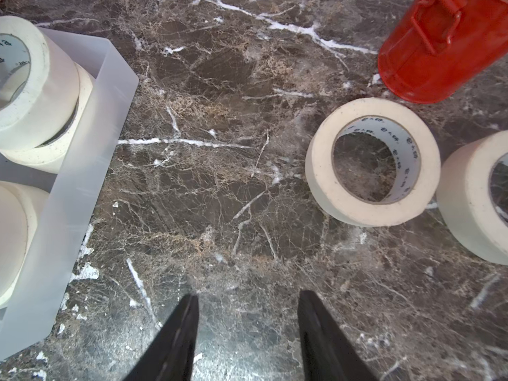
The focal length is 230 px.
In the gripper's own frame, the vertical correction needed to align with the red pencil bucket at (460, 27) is 4.2 inches up.
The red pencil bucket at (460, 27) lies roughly 9.5 inches from the fingertips.
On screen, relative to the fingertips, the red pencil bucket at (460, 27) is higher.
